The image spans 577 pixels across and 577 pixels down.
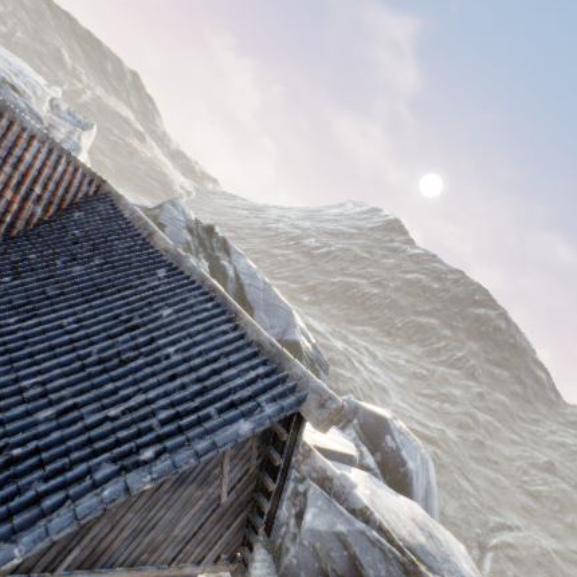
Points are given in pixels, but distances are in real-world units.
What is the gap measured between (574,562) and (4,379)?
5599 cm

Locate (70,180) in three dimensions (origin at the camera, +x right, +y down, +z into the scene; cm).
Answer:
(-432, -220, 925)

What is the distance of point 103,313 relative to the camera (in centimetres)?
621

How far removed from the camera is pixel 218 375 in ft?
17.4

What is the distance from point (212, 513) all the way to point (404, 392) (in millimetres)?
60109

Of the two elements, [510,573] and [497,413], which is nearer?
[510,573]

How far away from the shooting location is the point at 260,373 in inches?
207

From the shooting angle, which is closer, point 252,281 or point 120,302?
point 120,302

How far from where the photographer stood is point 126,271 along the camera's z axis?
23.4ft

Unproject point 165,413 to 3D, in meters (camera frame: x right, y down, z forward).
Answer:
(-1.25, 1.32, 4.81)

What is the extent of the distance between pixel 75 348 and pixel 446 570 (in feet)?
63.2

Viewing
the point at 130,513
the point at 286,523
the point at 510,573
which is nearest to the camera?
the point at 130,513

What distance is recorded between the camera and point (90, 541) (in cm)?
474

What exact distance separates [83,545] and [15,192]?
6.20 meters

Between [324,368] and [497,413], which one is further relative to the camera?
[497,413]

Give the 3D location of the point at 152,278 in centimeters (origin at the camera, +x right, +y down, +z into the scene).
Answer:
(-201, -16, 688)

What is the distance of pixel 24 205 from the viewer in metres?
8.29

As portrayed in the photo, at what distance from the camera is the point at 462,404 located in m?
67.0

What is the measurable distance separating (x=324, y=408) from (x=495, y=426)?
74.2 m

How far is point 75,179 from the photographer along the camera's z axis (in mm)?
9319

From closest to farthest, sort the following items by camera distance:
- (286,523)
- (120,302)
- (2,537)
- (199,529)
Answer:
(2,537)
(199,529)
(120,302)
(286,523)

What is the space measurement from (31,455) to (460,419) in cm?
6531

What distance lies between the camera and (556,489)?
54354 millimetres
